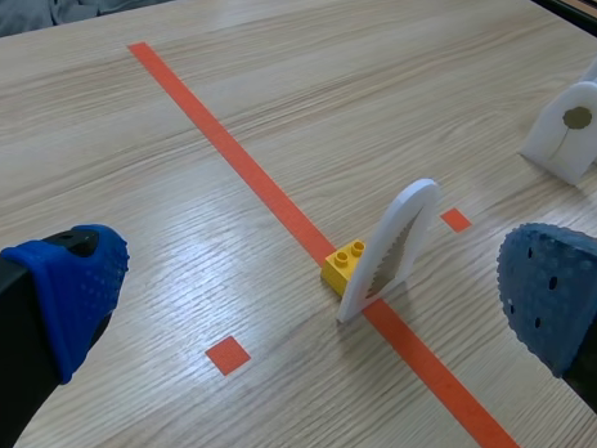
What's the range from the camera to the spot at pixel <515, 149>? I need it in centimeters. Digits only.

48.6

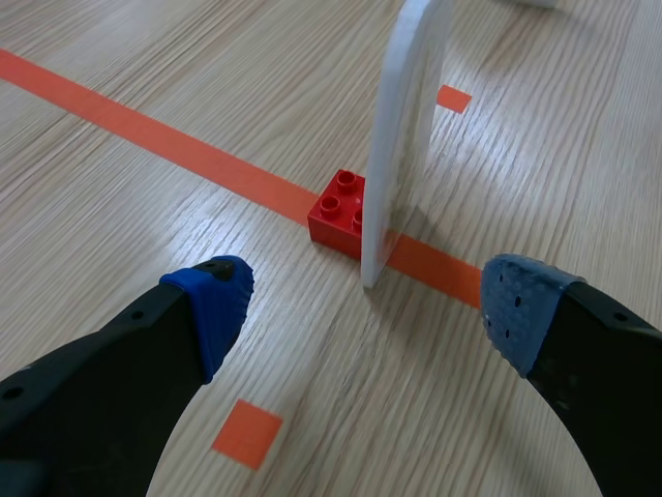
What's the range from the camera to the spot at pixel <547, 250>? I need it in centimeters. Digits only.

19.6

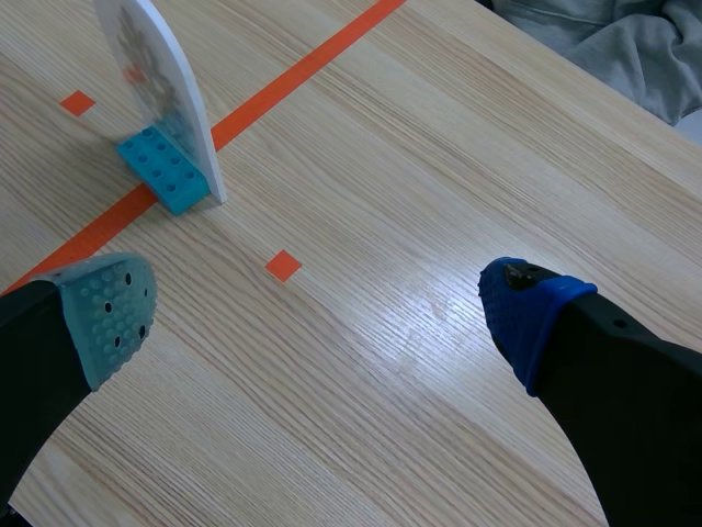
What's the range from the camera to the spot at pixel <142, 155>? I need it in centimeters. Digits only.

30.9

